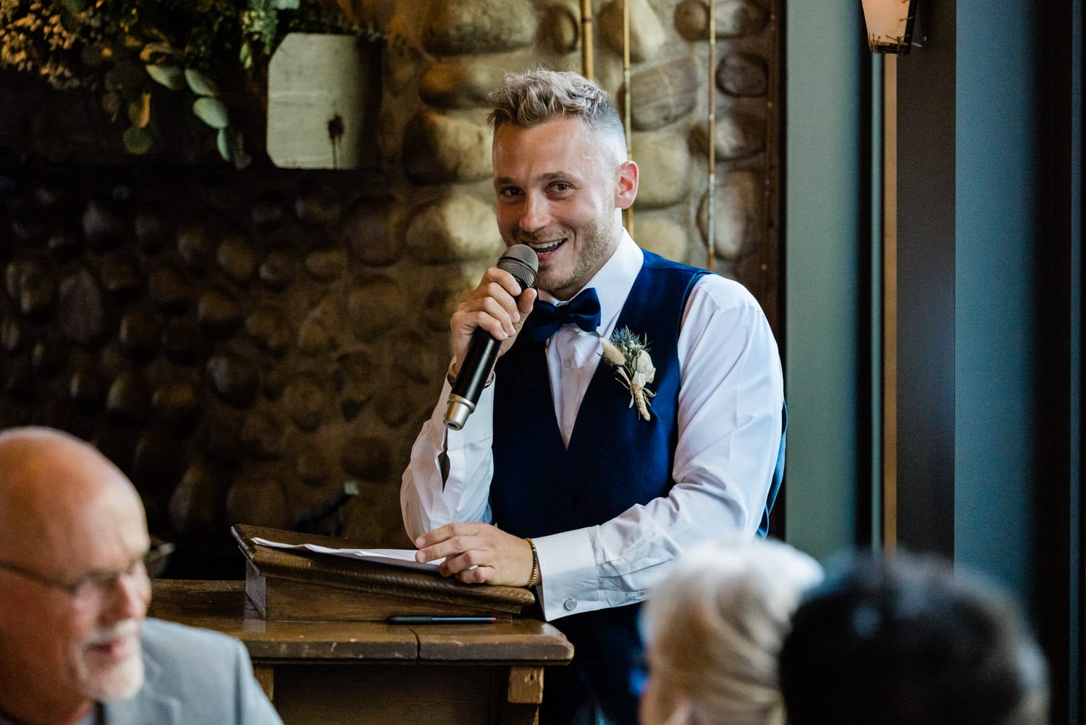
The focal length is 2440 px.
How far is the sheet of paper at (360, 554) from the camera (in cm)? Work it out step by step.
Opposite edges: (254, 537), (439, 565)
True size ≈ 27.6 cm
Size in the image = √((439 - 254)² + (565 - 537)²) = 187 px
Depth = focal length · true size / size in the image = 2440 · 27.6 / 187 = 360.1 cm
